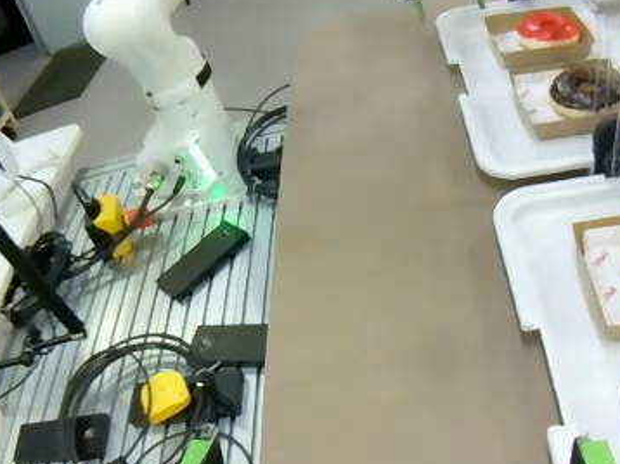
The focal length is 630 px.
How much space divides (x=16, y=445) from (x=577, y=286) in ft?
2.424

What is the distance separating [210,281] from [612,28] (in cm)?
64.3

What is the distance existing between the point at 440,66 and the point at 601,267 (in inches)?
18.33

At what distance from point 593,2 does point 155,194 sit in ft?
2.488

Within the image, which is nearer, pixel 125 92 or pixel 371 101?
pixel 371 101

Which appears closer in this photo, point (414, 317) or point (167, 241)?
point (414, 317)

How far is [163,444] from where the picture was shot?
2.352 feet

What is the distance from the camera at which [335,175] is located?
0.777m

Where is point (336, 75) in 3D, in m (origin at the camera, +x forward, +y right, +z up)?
(0.972, 0.040, 0.248)

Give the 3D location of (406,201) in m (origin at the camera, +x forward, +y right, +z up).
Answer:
(0.705, 0.108, 0.035)

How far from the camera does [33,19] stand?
4.170 meters

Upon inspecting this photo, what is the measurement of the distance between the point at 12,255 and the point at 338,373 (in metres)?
0.405

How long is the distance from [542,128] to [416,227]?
0.200 m

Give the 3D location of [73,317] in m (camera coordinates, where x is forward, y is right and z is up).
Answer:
(0.770, -0.308, -0.106)

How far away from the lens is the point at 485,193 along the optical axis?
0.680 metres

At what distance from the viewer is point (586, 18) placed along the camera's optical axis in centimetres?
90.4

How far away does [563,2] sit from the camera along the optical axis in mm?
938

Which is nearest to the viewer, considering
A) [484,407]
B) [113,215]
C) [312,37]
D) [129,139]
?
[484,407]

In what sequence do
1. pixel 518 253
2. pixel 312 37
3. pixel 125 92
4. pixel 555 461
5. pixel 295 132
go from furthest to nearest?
1. pixel 125 92
2. pixel 312 37
3. pixel 295 132
4. pixel 518 253
5. pixel 555 461

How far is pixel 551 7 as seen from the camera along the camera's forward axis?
3.048 feet

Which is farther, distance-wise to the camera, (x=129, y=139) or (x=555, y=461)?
(x=129, y=139)

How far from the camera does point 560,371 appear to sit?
1.563 ft

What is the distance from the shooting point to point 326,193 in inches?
29.73
